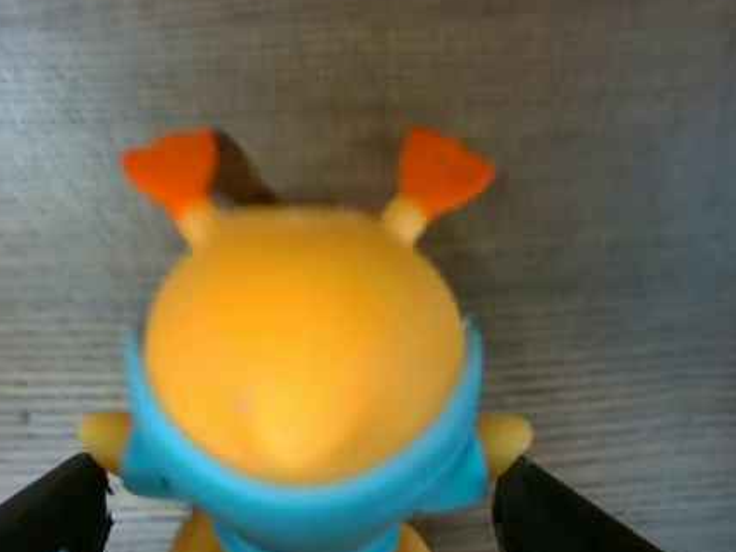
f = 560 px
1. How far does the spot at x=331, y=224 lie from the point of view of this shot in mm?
80
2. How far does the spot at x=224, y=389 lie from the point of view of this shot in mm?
67
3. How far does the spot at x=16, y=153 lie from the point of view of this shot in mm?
100
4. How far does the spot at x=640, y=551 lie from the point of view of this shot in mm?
65
